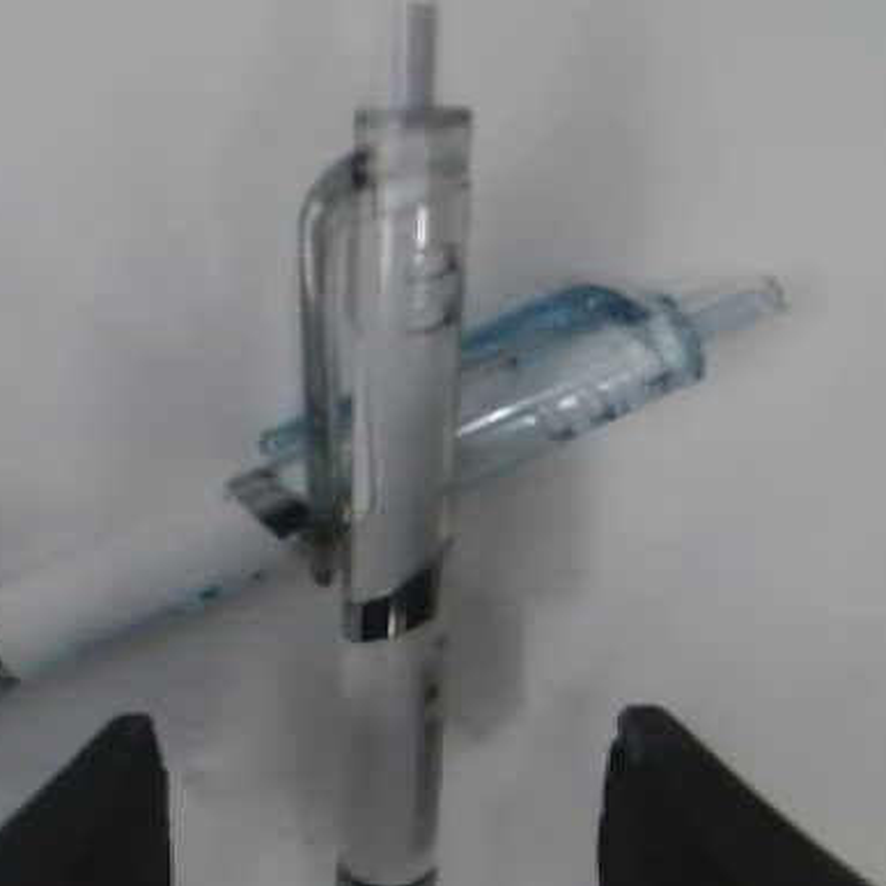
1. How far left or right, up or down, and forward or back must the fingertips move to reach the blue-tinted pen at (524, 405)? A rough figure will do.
16 mm to the right, 31 mm up and 20 mm forward
